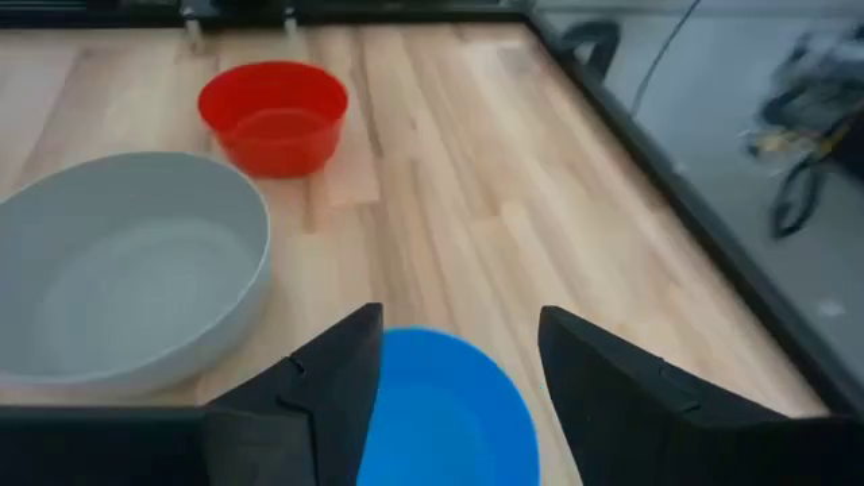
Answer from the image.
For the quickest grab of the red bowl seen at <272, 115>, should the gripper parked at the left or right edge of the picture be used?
left
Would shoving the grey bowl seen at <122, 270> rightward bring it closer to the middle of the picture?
yes
